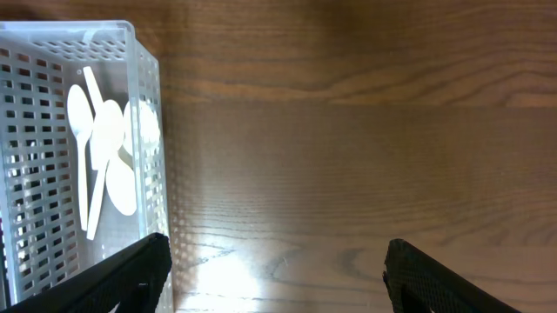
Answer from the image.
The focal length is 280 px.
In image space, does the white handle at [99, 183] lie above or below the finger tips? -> above
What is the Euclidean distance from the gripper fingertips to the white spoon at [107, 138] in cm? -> roughly 29.7 cm
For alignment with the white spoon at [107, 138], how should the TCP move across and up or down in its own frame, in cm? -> left: 19.2 cm, then down: 4.3 cm
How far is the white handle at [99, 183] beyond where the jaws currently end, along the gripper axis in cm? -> roughly 20.8 cm
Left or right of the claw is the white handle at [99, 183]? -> left
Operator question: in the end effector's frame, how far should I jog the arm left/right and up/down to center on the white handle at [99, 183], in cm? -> left: 20.5 cm, then down: 9.2 cm
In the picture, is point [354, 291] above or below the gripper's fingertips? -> below
